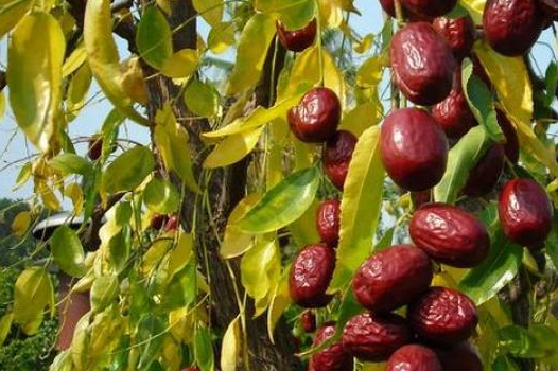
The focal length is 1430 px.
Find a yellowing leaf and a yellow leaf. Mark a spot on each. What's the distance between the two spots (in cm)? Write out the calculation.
Yellowing leaf: pixel (359, 208), depth ≈ 58.1 cm
Yellow leaf: pixel (105, 41), depth ≈ 59.7 cm
Difference across the image ≈ 12.7 cm
Depth difference = 59.7 - 58.1 = 1.6 cm
Distance = sqrt(difference across the image^2 + depth difference^2) = sqrt(12.7^2 + 1.6^2) = 12.8 cm
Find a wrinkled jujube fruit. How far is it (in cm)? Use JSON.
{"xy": [421, 64], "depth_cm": 54.5}
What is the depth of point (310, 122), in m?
0.622
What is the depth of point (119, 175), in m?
0.815
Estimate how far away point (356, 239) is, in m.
0.589
